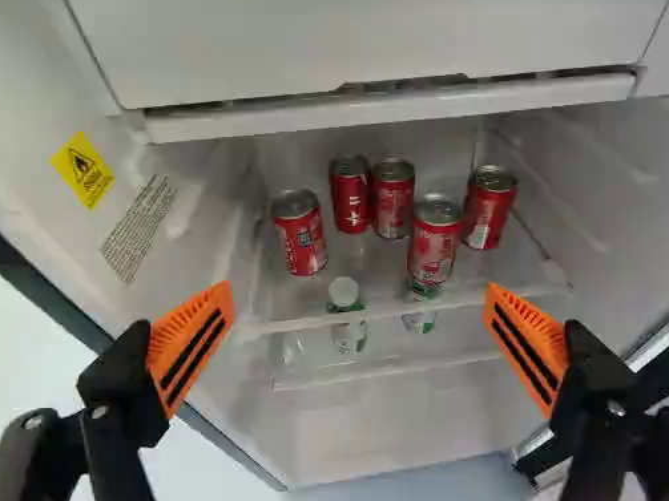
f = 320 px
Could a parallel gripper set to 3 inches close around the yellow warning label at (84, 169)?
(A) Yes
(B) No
(A)
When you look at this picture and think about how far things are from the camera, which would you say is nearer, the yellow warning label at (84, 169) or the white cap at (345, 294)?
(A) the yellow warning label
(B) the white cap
(A)
